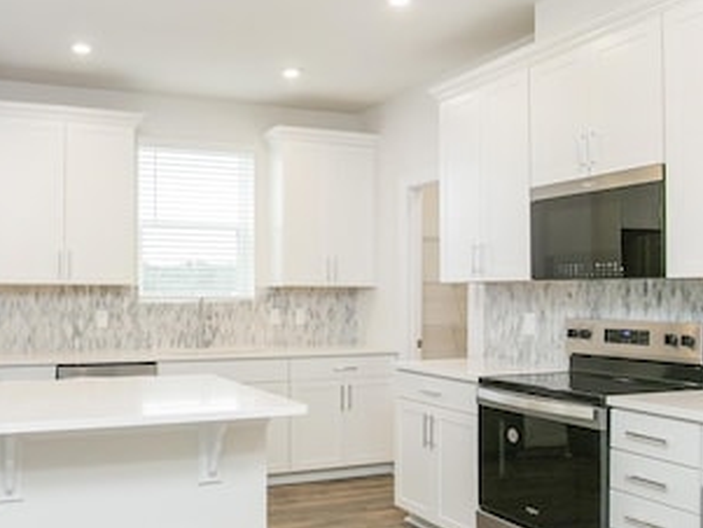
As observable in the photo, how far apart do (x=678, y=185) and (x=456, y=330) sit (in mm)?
2925

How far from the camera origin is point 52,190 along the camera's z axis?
483 centimetres

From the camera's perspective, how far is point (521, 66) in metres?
3.93

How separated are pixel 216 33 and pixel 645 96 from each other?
230cm

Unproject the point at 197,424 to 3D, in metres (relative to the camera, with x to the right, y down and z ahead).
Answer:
(-0.58, 0.59, 2.76)

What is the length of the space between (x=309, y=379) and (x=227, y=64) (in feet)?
7.26

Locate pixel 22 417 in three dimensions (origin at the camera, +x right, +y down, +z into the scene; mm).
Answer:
(-1056, 490, 2325)

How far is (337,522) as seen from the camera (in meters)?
4.40

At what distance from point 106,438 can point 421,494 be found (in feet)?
6.81

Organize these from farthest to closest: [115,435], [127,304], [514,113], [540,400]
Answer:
[127,304], [514,113], [540,400], [115,435]

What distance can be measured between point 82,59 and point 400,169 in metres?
2.39

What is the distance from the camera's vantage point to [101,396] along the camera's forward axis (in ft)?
9.21

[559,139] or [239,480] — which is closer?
[239,480]

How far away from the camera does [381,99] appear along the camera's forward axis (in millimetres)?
5922

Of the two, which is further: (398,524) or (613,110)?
(398,524)

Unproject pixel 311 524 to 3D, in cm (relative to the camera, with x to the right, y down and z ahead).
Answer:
(-24, 149, 434)

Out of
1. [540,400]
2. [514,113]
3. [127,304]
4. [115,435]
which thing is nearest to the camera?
[115,435]

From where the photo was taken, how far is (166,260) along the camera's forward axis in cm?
555

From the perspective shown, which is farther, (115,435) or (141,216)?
(141,216)

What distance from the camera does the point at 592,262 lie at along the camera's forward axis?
3492mm

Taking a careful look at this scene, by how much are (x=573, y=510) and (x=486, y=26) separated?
259 cm

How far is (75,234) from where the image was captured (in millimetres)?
4914

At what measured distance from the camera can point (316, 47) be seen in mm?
4583
